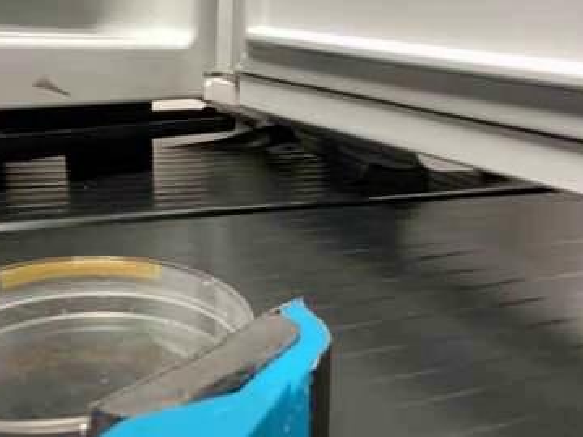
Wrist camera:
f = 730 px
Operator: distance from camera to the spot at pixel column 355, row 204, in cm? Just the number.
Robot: 40.4
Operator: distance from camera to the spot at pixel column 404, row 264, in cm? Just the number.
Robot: 31.3
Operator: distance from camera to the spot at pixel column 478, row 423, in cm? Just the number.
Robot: 19.6
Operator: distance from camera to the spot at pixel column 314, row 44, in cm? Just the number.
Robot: 40.3
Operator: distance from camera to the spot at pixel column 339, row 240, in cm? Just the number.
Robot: 34.0
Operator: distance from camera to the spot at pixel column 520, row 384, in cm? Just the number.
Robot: 21.8
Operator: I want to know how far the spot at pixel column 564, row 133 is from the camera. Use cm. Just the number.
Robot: 29.0
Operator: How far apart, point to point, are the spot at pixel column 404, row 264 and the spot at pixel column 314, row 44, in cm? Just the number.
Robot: 15.0
